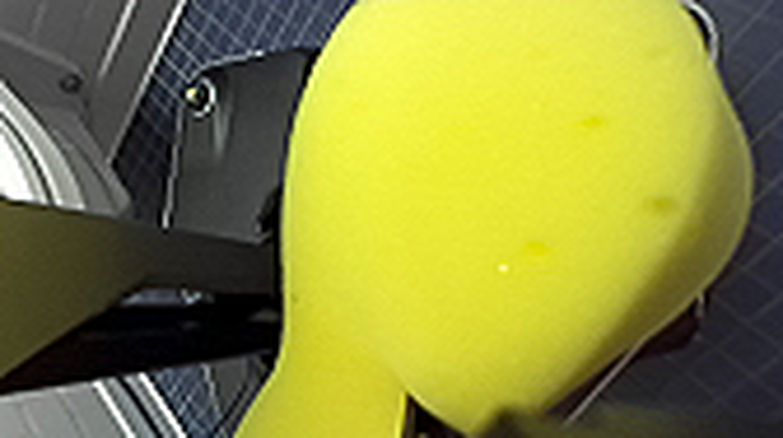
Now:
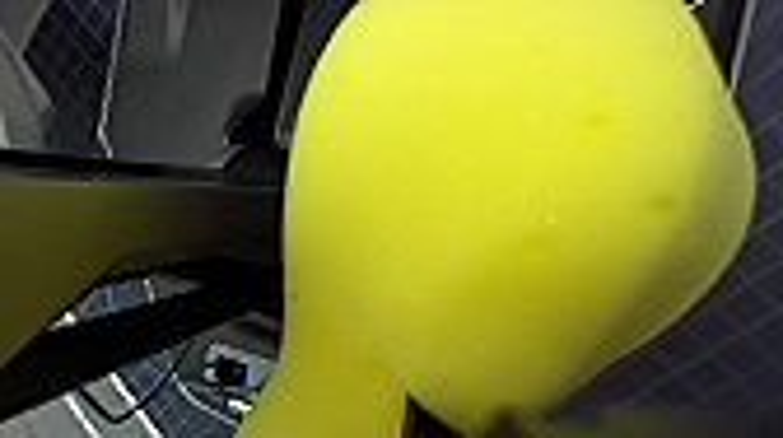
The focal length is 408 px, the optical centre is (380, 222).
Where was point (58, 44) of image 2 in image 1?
[139, 149]
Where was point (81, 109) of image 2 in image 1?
[155, 201]
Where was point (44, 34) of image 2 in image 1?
[129, 143]
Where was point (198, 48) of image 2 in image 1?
[237, 153]
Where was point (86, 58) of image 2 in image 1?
[161, 158]
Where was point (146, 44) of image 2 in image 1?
[198, 153]
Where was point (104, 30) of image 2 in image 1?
[174, 134]
